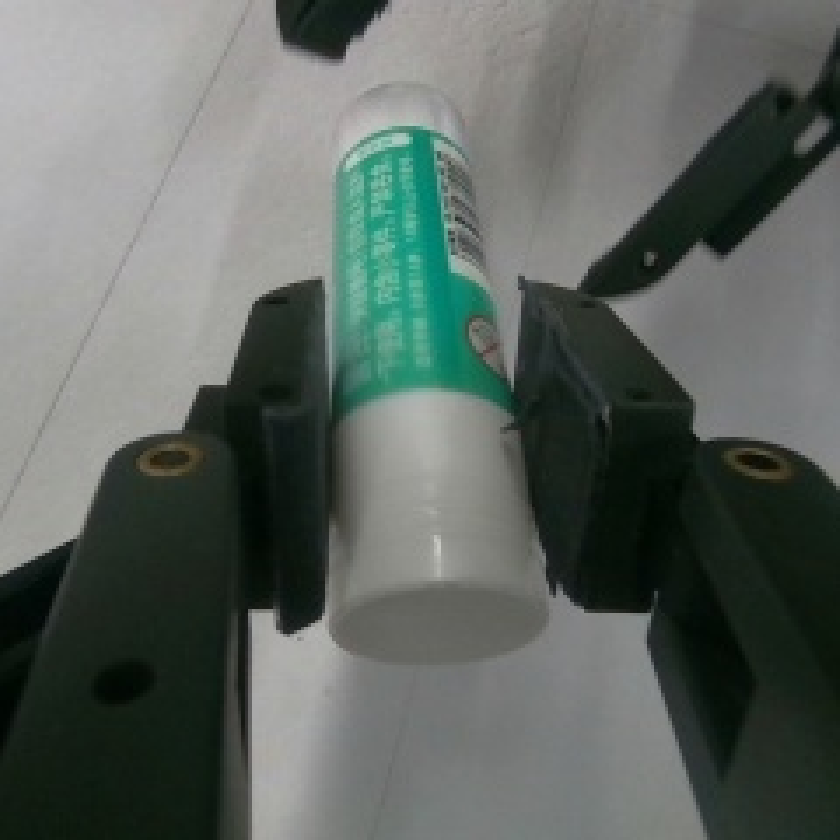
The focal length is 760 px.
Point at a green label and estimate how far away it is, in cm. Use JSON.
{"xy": [414, 306], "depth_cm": 9.1}
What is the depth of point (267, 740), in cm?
14.7
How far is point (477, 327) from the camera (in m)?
0.092
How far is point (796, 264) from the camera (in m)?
0.191
